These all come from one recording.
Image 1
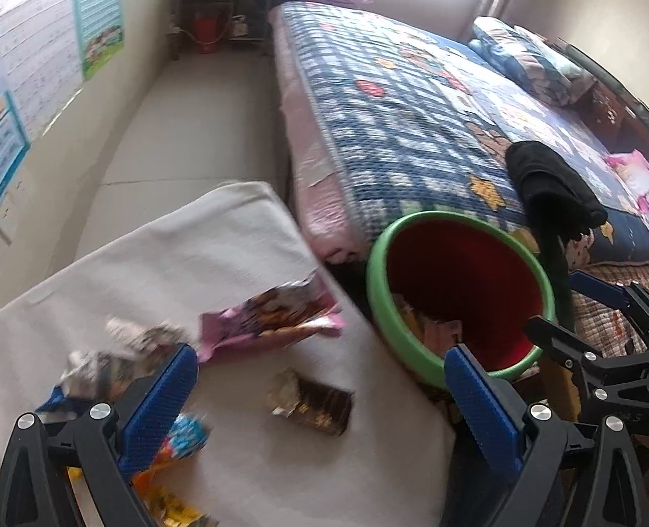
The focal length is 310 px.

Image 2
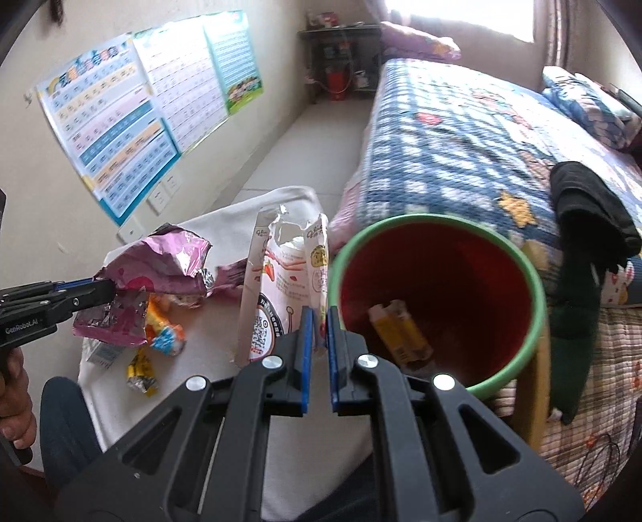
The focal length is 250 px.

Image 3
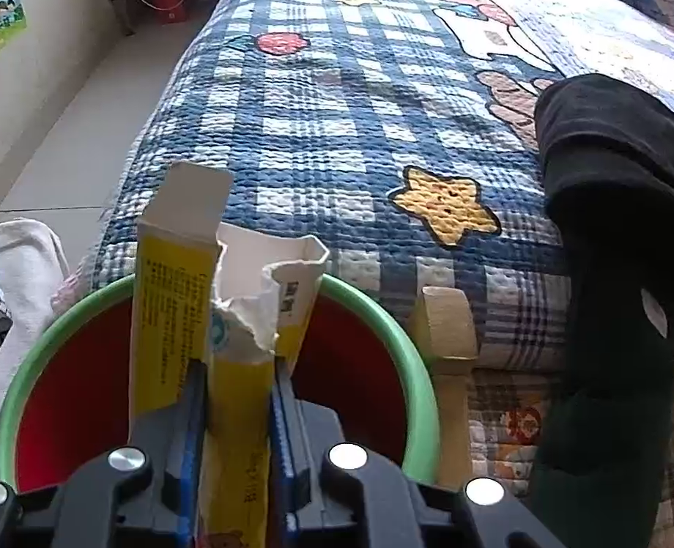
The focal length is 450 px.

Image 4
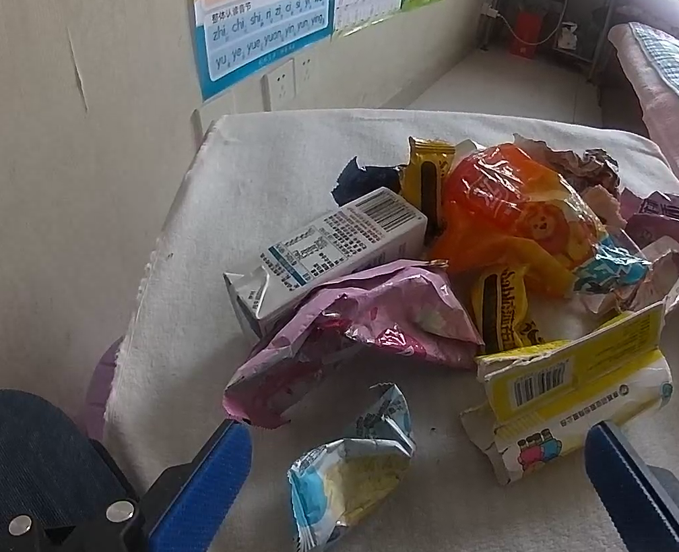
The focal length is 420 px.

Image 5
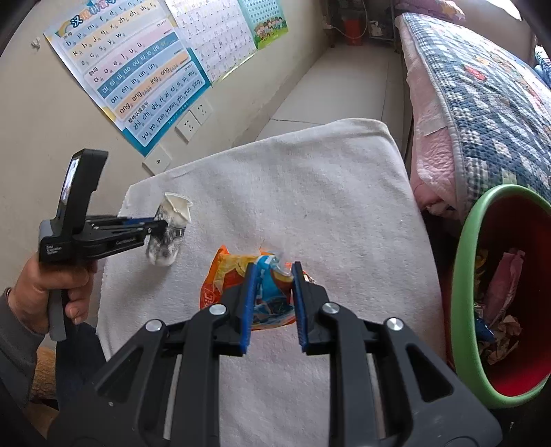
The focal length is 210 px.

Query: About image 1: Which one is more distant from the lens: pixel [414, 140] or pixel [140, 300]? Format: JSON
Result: {"result": "pixel [414, 140]"}
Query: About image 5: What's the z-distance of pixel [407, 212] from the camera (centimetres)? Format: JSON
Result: {"result_cm": 22.0}
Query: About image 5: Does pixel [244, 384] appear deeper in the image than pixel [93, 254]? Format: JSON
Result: {"result": true}
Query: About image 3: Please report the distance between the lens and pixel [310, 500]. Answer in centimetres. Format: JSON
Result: {"result_cm": 7.3}
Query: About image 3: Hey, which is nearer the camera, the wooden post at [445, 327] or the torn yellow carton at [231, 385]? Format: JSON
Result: {"result": "torn yellow carton"}
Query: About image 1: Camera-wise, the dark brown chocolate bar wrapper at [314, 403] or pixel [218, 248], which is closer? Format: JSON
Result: {"result": "dark brown chocolate bar wrapper at [314, 403]"}
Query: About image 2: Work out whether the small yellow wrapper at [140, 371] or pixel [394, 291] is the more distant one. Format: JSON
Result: {"result": "pixel [394, 291]"}
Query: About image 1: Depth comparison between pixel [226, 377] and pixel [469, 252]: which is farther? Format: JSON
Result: {"result": "pixel [469, 252]"}
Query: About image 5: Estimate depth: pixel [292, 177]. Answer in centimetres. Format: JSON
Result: {"result_cm": 29.1}
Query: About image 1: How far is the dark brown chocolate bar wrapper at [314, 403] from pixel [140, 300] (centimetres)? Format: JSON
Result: {"result_cm": 23.5}
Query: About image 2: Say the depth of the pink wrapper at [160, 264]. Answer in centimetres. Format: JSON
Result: {"result_cm": 14.9}
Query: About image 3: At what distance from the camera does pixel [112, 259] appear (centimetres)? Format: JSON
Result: {"result_cm": 31.6}
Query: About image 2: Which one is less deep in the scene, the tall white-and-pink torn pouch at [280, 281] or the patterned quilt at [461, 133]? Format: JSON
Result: {"result": "tall white-and-pink torn pouch"}
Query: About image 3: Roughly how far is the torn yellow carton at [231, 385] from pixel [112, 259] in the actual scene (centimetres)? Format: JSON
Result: {"result_cm": 26.4}
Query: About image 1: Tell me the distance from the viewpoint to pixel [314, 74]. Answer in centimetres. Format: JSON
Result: {"result_cm": 64.6}
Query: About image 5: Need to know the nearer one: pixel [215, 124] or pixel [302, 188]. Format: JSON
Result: {"result": "pixel [302, 188]"}
